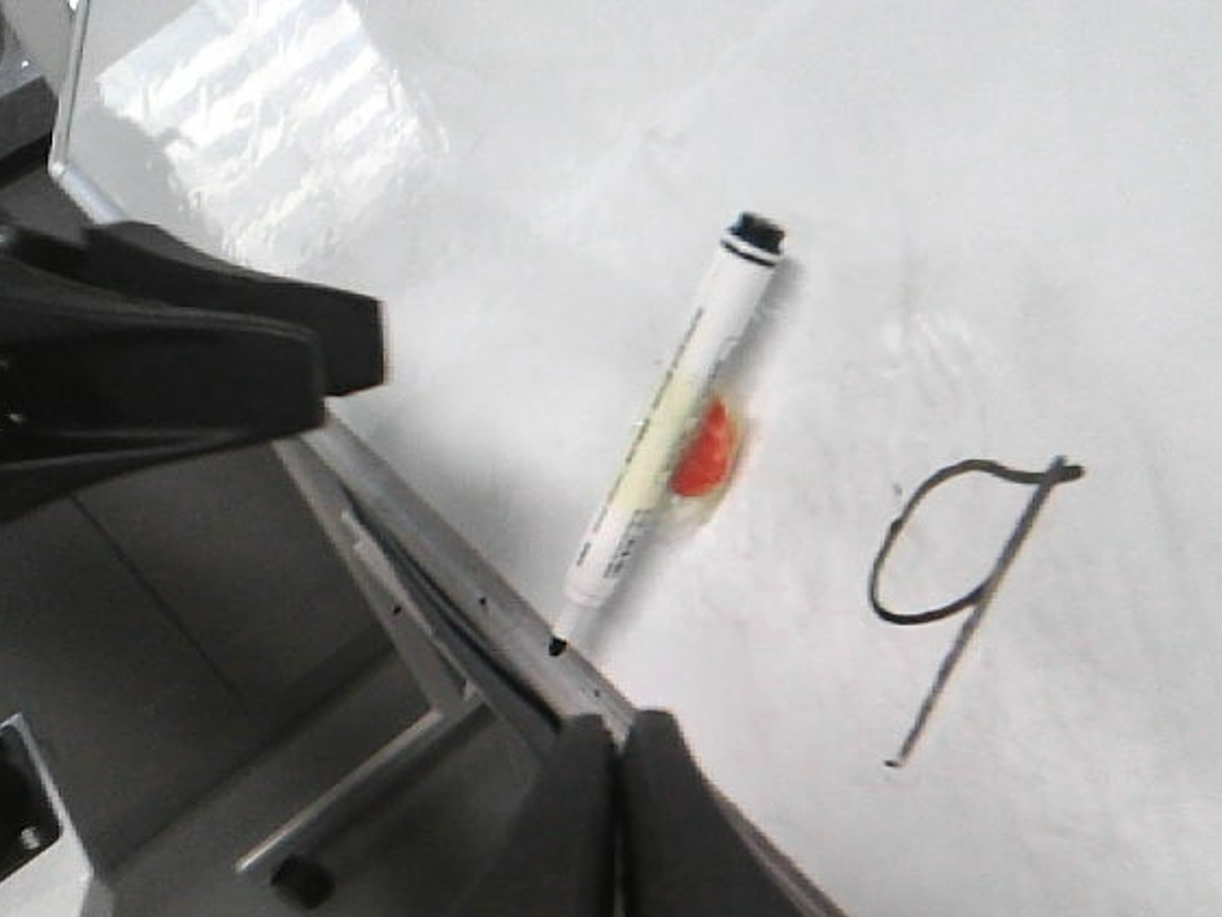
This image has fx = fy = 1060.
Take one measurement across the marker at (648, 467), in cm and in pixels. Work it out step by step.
Physical size: about 13.5 cm
Opposite edges: (563, 650), (764, 220)
Size in the image = sqrt((764 - 563)^2 + (650 - 220)^2) = 475 px
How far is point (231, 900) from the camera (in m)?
1.327
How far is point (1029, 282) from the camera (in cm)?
23.4
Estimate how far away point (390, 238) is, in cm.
42.5
